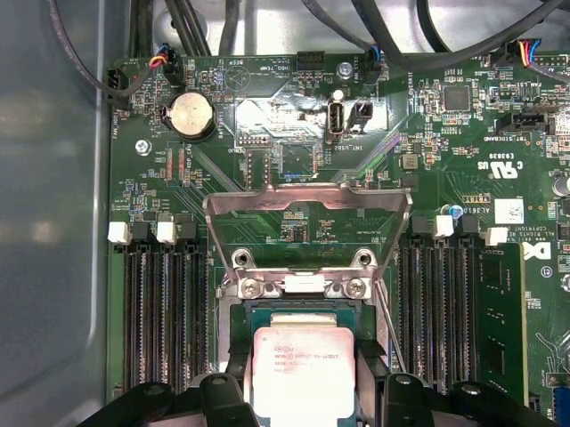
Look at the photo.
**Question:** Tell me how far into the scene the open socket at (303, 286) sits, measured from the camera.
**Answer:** I'd say 158 millimeters.

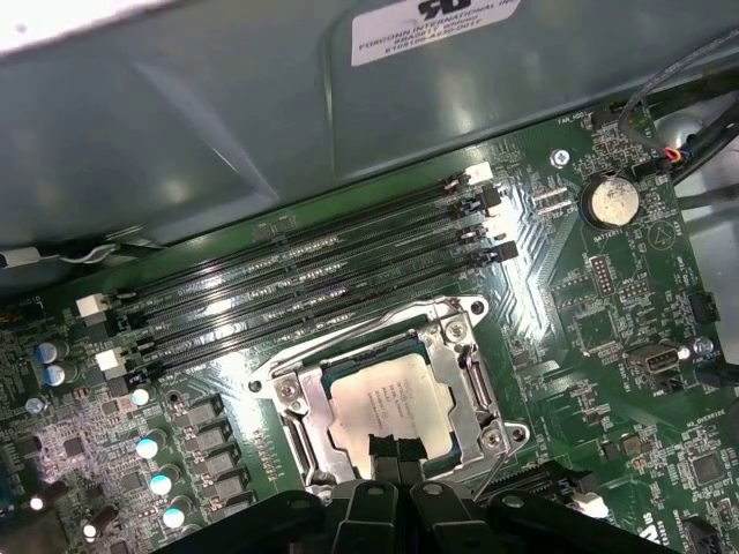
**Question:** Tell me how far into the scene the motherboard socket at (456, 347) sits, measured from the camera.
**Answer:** I'd say 182 millimeters.

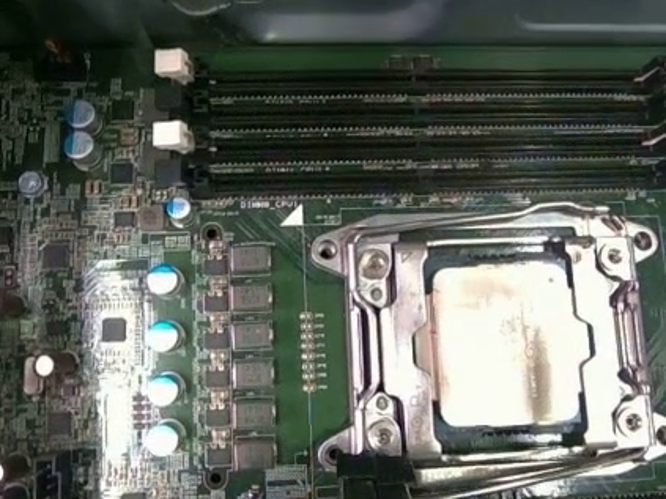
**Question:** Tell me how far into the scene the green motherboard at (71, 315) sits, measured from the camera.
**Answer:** I'd say 172 millimeters.

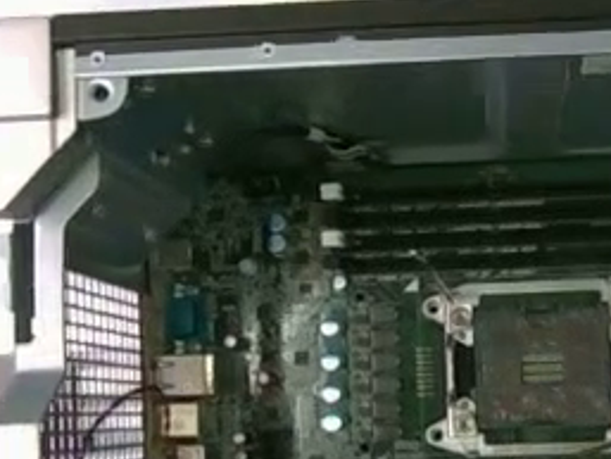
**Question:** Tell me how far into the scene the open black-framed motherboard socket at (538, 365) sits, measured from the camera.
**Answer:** I'd say 396 millimeters.

